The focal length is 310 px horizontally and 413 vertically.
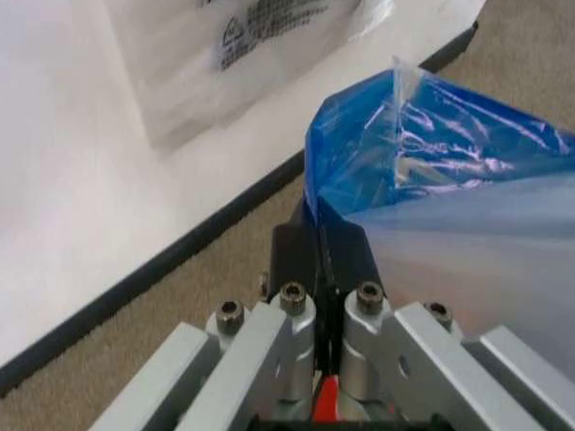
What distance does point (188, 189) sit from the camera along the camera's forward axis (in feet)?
1.289

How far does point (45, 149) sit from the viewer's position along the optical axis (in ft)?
0.794

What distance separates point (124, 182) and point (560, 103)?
0.862 metres

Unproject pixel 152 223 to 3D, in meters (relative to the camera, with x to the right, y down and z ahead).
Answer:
(-0.171, 0.008, 0.391)

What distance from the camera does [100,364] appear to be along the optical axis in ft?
1.455

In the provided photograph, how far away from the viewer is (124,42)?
0.657ft

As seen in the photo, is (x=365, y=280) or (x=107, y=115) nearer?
(x=365, y=280)

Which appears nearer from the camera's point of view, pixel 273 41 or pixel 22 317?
pixel 273 41

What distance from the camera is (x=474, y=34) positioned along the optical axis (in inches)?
29.01

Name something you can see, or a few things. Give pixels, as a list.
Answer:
- blue-patched handle [401, 147]

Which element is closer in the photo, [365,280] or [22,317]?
[365,280]

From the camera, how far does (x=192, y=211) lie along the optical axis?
433 mm

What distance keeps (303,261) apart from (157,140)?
0.216m

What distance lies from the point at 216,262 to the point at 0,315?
26.3 centimetres

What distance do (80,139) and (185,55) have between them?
10.6 cm

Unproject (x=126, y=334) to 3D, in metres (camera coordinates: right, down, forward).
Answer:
(-0.241, 0.133, 0.459)

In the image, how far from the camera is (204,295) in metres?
0.490

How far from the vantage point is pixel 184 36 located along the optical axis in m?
0.224
